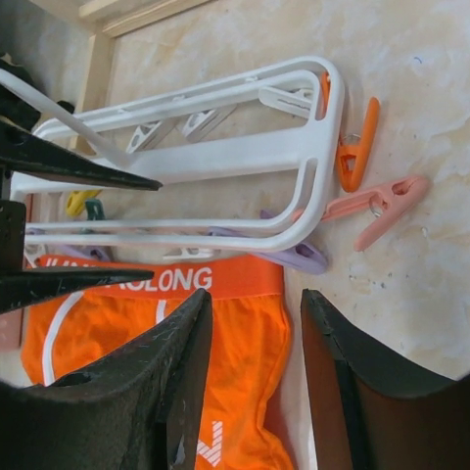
Looking at the picture, are the fingertips to the right or to the left of the underwear at pixel x=83, y=323?

Right

Would the fingertips end up short of the underwear at pixel x=83, y=323 if the gripper moved forward exactly 60 mm? Write 1 for yes and 0 for no.

1

For moving the orange clothespin at pixel x=353, y=152 to the underwear at pixel x=83, y=323, state the direction in the image: up or down.

Down

To close up the space between the gripper and the orange clothespin at pixel x=353, y=152, which way should the gripper move sideways?

Right

